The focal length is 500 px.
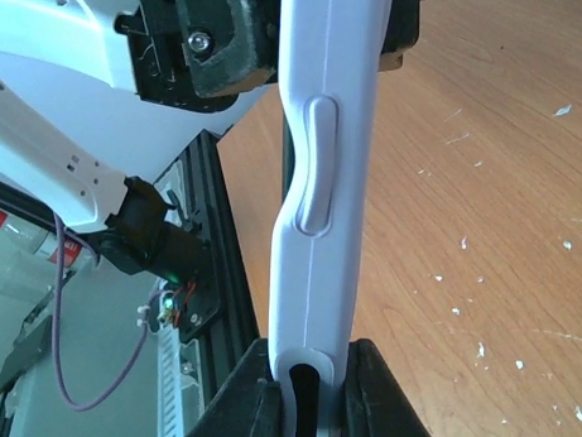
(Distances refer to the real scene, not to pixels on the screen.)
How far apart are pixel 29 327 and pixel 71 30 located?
2.763 feet

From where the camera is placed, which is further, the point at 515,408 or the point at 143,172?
the point at 143,172

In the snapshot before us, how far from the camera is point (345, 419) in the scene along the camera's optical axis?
77mm

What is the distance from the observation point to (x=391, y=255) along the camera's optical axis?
40.5 centimetres

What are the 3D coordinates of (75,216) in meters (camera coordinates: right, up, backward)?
(-0.211, 0.002, -0.488)

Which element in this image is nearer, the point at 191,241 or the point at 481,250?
the point at 481,250

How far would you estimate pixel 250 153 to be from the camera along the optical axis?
67.8 cm

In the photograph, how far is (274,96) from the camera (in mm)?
707

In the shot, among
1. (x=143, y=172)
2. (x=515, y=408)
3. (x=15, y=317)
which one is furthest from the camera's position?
(x=15, y=317)

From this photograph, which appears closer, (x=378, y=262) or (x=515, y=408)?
(x=515, y=408)

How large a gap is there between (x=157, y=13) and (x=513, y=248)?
0.878ft

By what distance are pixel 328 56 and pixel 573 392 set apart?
277 millimetres

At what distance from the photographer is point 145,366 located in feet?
1.962

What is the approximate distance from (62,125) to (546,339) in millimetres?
745

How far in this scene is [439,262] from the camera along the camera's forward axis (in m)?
0.368

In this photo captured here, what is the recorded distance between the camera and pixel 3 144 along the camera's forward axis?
41.9 cm

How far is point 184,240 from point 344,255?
1.730ft

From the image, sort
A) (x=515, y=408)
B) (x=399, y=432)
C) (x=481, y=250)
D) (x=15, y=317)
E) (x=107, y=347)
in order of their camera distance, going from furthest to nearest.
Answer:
(x=15, y=317)
(x=107, y=347)
(x=481, y=250)
(x=515, y=408)
(x=399, y=432)

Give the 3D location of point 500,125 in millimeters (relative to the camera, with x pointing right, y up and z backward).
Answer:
(167, 74, -385)

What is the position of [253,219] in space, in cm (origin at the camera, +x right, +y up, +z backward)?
(-4.4, 0.0, -58.9)

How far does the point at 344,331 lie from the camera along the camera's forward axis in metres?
0.073

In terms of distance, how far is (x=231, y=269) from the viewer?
57.2cm

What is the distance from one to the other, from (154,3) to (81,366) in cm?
67.6
